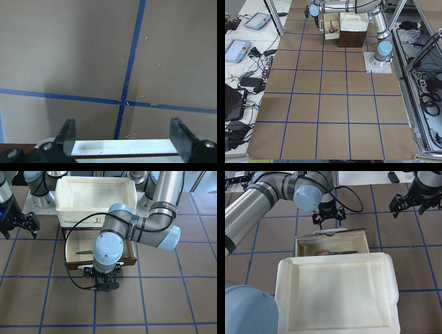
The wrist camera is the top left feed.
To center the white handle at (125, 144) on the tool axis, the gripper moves 5 millimeters right and 41 millimeters down.
